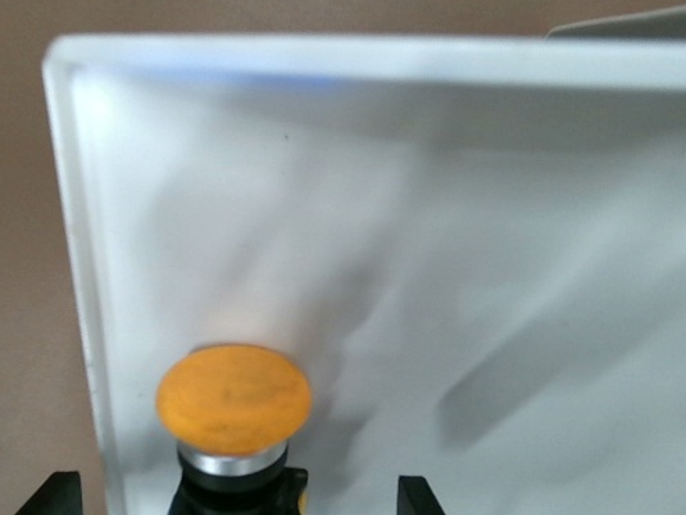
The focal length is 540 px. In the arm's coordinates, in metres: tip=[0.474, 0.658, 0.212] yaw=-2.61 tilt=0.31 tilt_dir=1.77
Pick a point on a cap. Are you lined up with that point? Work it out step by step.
Cap: pixel (235, 397)
Going straight down, the gripper lands at: (244, 489)
Gap right in the image ≈ -0.002 m
Gap up in the image ≈ 0.029 m
Image right, in the arm's axes = (cos(yaw), sin(yaw)) = (cos(-2.61), sin(-2.61)) = (-0.862, -0.507)
Image up, in the arm's axes = (-sin(yaw), cos(yaw)) = (0.507, -0.862)
Move = gap right × image right + gap up × image up = -0.002 × (-0.862, -0.507) + 0.029 × (0.507, -0.862) = (0.016, -0.024) m
Goal = tip + move = (0.474, 0.658) + (0.016, -0.024) = (0.490, 0.634) m
Distance to move = √(0.016² + (-0.024)²) = 0.029 m
Lined up (within 0.02 m)? 0.029 ≥ 0.02, so no
